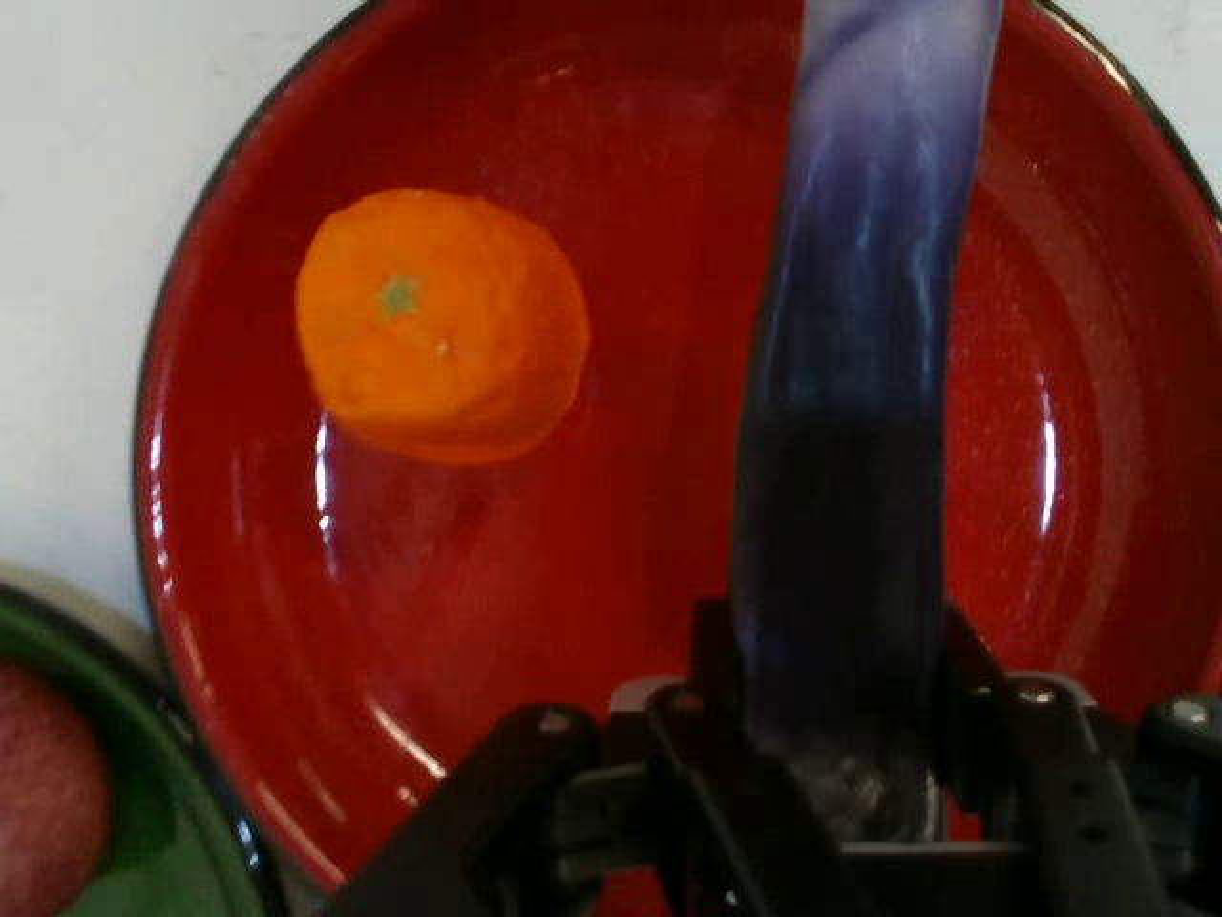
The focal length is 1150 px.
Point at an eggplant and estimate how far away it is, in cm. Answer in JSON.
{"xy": [842, 428], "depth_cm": 15.7}
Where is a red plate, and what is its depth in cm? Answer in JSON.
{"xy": [358, 602], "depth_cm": 28.6}
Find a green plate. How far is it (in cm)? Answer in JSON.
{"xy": [184, 858], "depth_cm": 28.1}
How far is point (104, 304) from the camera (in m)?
0.298
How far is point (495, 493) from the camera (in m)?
0.285
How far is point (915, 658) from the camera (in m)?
0.158
